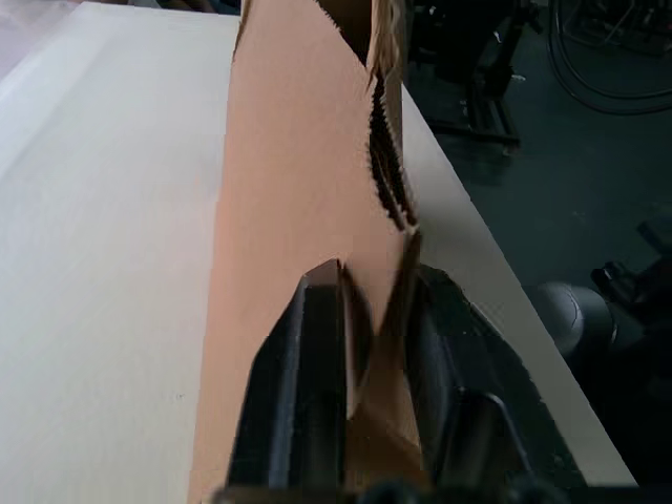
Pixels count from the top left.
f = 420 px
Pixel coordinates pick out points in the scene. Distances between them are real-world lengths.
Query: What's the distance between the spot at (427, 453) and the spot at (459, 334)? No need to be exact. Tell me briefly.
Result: Straight line: 2cm.
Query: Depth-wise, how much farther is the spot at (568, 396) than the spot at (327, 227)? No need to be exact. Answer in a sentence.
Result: It's 9cm deeper.
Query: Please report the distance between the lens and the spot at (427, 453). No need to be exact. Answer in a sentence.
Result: The camera is 7cm from the spot at (427, 453).
